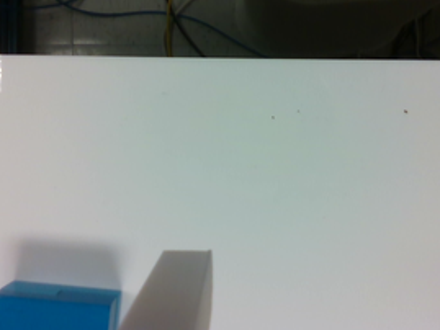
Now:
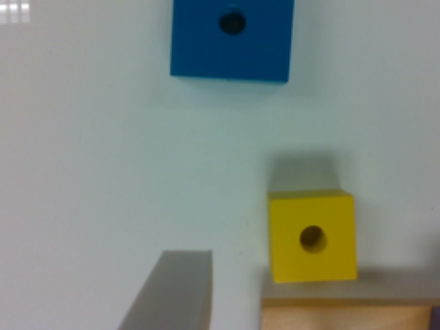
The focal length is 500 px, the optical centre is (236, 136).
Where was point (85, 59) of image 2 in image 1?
out of view
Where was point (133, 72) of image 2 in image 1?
out of view
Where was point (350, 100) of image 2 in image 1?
out of view
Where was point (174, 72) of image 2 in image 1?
out of view
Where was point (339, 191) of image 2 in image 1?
out of view
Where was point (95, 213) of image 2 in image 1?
out of view
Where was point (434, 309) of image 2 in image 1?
out of view
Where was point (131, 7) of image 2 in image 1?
out of view
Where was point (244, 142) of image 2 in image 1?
out of view
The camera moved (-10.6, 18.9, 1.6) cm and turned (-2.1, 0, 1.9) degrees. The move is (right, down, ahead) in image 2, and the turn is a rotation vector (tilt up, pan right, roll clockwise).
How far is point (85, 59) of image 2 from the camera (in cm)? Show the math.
Same point in image 1: out of view, so can't triangulate
Depth by eye ≈ 31.1 cm
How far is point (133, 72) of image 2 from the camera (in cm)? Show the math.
Same point in image 1: out of view, so can't triangulate
Depth by eye ≈ 31.2 cm
